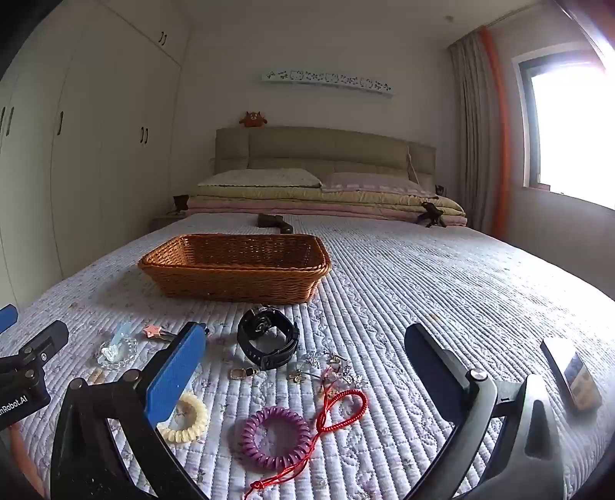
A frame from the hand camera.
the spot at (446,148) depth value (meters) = 1.9
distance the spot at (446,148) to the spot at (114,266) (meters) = 2.6
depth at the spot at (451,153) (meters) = 1.9
